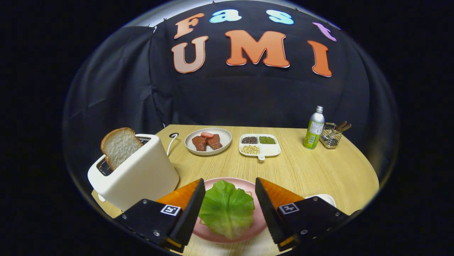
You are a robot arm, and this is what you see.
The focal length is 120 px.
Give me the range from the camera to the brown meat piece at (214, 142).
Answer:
It's about 49.3 cm away.
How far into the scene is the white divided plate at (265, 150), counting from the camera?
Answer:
Somewhere near 43.4 cm.
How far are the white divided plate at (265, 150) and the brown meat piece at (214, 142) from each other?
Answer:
The distance is about 21.5 cm.
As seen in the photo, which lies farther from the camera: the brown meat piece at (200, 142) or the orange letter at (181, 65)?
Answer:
The more distant is the orange letter.
